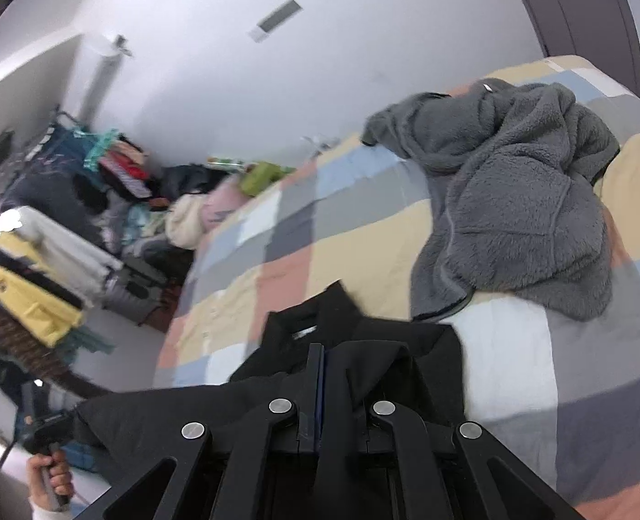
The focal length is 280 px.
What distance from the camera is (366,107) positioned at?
1.53 meters

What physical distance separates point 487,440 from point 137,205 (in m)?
2.22

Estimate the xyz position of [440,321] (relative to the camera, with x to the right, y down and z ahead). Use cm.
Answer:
(17.2, 8.6, 36.7)

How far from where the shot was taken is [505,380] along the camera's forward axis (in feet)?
0.85

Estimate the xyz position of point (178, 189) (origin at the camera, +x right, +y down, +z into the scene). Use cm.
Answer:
(-98.9, -50.4, 174.2)

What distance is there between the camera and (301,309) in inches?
20.29

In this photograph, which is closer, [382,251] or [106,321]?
[382,251]

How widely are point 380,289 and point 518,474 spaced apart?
17.44 inches

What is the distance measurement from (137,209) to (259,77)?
4.108 feet

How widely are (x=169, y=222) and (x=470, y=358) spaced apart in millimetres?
1974

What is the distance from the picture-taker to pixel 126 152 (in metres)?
1.40

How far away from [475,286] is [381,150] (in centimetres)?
48.4

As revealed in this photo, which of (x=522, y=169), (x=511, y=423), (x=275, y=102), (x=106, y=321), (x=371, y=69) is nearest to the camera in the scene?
(x=511, y=423)

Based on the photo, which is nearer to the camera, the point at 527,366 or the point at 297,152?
the point at 527,366

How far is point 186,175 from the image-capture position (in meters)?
1.78

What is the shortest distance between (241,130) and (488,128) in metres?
1.66

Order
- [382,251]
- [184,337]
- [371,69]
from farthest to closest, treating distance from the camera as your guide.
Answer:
1. [371,69]
2. [184,337]
3. [382,251]

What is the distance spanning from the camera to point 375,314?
45.7cm

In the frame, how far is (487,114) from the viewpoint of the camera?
0.38 meters

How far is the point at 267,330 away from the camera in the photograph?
0.54 meters

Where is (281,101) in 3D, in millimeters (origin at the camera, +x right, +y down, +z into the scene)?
(-243, -986, 1527)

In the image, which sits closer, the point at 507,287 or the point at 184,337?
the point at 507,287

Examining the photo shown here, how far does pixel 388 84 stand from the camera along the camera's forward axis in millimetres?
1392
